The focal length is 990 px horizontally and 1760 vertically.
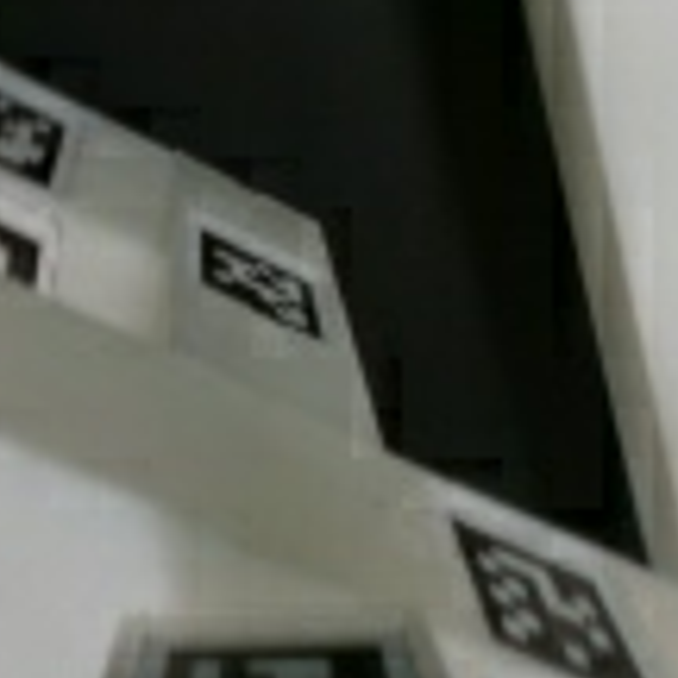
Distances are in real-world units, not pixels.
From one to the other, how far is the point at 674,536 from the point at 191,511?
0.370 feet

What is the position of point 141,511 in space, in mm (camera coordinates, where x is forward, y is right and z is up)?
(103, -21, -10)

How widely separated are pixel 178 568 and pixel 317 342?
5.8cm

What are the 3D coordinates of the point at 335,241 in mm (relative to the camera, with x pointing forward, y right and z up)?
(200, -1, 11)

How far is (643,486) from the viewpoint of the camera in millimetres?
192

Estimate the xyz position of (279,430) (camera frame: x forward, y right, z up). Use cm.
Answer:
(12.4, -0.7, -0.6)

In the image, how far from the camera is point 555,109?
0.193m

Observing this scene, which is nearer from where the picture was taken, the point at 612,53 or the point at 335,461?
the point at 335,461

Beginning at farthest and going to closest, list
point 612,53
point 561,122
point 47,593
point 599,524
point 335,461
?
point 599,524 → point 561,122 → point 612,53 → point 335,461 → point 47,593

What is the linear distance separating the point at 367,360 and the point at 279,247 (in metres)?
0.031

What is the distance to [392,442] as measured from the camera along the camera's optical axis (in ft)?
0.685

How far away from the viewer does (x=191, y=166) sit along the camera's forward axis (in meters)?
0.191

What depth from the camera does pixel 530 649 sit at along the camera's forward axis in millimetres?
117

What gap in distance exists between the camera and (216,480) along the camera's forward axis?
111mm

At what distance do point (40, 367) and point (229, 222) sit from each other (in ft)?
0.238

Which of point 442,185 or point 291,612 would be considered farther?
point 442,185

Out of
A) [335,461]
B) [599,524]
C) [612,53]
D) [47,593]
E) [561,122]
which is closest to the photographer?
[47,593]

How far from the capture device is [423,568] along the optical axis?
119 millimetres

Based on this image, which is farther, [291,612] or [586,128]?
[586,128]

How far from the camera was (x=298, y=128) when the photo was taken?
195 mm

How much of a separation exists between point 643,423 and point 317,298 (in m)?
0.060

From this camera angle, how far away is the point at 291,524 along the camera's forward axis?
11.2cm

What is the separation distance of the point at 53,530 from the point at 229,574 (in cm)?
1.9
